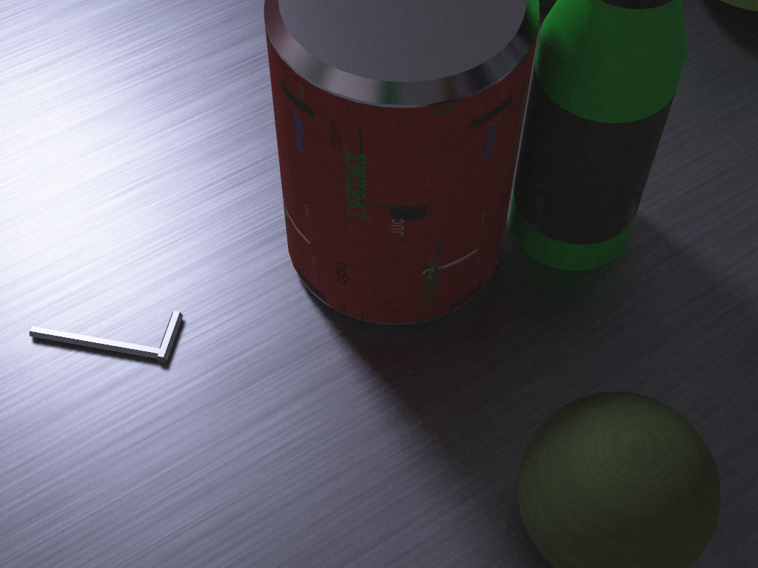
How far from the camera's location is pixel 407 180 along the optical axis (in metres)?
0.295

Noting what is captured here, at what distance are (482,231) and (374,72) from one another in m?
0.077

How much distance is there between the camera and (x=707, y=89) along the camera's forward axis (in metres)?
0.423

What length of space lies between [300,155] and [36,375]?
0.117 meters

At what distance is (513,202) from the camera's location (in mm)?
375

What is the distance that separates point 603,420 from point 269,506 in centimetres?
10.4

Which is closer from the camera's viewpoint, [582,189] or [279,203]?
[582,189]

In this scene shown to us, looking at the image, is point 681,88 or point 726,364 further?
point 681,88

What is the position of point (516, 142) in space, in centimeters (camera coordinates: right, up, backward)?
(4.0, 4.1, -31.6)

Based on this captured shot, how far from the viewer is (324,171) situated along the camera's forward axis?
30.2 centimetres

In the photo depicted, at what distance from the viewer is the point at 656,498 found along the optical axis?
27.1 centimetres

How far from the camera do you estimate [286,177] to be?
0.326 metres

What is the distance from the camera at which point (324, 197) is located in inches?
12.28

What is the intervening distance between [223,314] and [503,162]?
0.110 meters

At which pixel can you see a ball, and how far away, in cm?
(619, 485), 27.2 cm

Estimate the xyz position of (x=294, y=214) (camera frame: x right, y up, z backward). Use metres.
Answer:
(-0.026, 0.022, -0.335)

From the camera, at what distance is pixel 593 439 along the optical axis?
279mm

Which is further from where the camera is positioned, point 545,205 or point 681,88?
point 681,88
